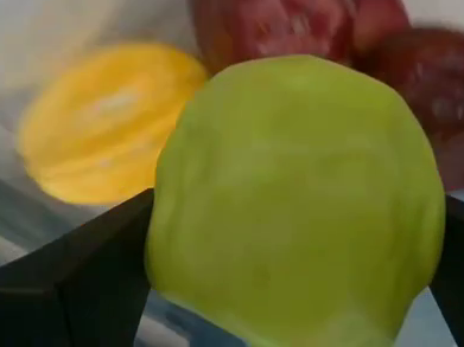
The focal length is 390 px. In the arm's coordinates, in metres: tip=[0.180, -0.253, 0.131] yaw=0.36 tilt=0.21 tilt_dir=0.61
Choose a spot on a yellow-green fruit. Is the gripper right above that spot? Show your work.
Yellow-green fruit: at (294, 199)
Where the gripper would land: (290, 205)
Offset right in the image ~ -0.008 m
Offset up in the image ~ 0.017 m
Image right, in the arm's axes = (cos(yaw), sin(yaw)) = (cos(0.36), sin(0.36)) = (0.936, 0.352)
Image up, in the arm's axes = (-sin(yaw), cos(yaw)) = (-0.352, 0.936)
Move = offset right * image right + offset up * image up = -0.008 * (0.936, 0.352) + 0.017 * (-0.352, 0.936) = (-0.013, 0.013) m
Target = tip + move = (0.180, -0.253) + (-0.013, 0.013) = (0.167, -0.240) m
Distance to move = sqrt((-0.013)**2 + 0.013**2) = 0.018 m
Lined up (within 0.02 m)? 0.018 < 0.02, so yes
